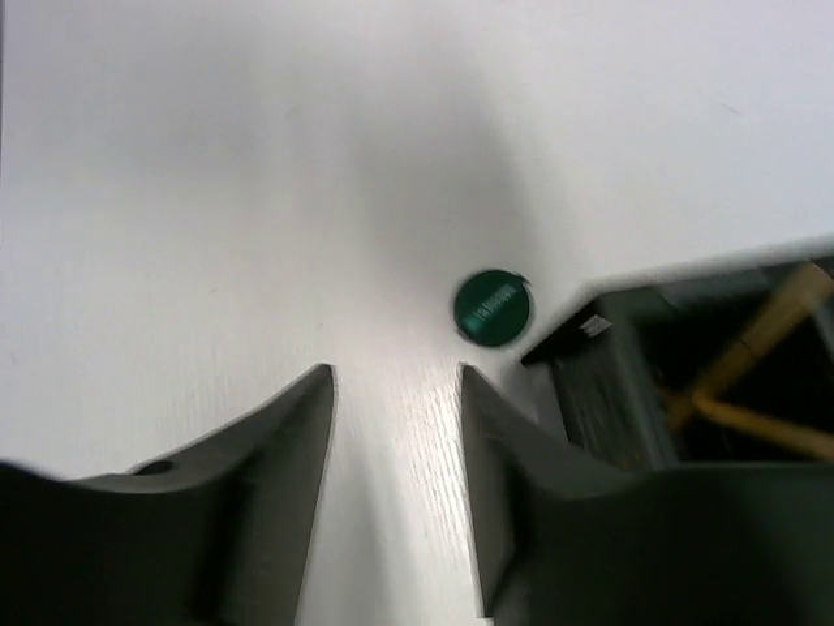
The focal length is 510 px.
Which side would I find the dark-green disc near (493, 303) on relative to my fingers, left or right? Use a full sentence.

For alignment with the dark-green disc near (493, 303), the direction of travel is right.

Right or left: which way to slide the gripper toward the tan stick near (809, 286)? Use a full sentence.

Compared with the jaws, the tan stick near (809, 286) is off to the right.

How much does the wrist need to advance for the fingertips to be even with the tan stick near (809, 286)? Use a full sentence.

Measured along the approach axis, the fingertips are short of the tan stick near (809, 286) by 5.6cm.

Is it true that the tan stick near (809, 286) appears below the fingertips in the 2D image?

No.

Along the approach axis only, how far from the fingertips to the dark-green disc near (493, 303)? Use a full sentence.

The forward distance from the fingertips along the tool axis to the dark-green disc near (493, 303) is 13.2cm.

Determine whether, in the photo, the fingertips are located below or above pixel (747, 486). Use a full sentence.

The fingertips appear above pixel (747, 486) in the photo.

